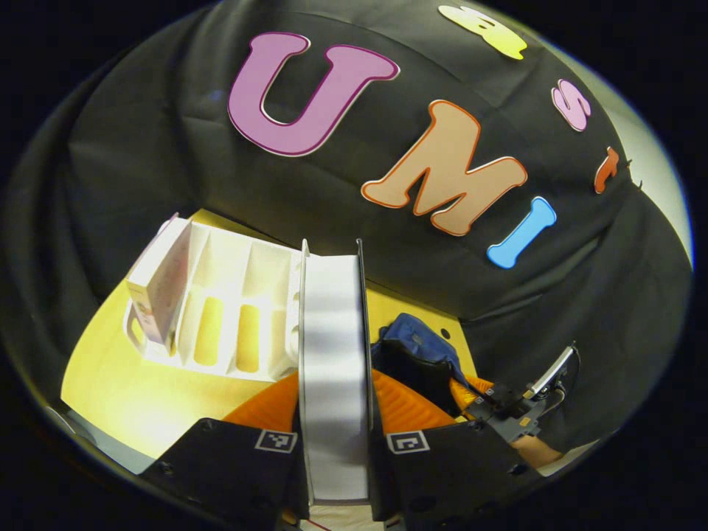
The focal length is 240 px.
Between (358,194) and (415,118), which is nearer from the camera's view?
(415,118)

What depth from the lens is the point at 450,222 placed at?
1.815 feet

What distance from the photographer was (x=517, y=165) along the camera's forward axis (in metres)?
0.404

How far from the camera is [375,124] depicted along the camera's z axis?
359mm

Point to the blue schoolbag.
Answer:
(415,343)

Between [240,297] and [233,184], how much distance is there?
310 mm

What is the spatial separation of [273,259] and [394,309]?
48.8cm

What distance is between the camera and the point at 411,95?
30.5cm

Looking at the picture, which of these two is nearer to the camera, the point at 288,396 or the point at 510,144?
the point at 288,396

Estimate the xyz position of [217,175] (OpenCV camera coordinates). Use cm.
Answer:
(-32.9, -25.3, 46.8)

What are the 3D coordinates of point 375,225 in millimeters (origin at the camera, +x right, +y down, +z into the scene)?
(53, -110, 560)

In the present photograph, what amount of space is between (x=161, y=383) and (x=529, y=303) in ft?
3.770

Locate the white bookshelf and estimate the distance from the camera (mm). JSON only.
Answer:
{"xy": [223, 310], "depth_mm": 441}

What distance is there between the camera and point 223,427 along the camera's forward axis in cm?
5.7

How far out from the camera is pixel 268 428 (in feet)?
0.229

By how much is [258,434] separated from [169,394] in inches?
15.05

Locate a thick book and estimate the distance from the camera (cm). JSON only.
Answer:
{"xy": [332, 354], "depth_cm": 10.9}

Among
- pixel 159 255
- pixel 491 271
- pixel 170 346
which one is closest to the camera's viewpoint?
pixel 159 255

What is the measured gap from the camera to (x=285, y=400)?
9.6cm

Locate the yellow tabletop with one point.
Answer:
[113,391]

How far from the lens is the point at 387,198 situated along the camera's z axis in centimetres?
48.6
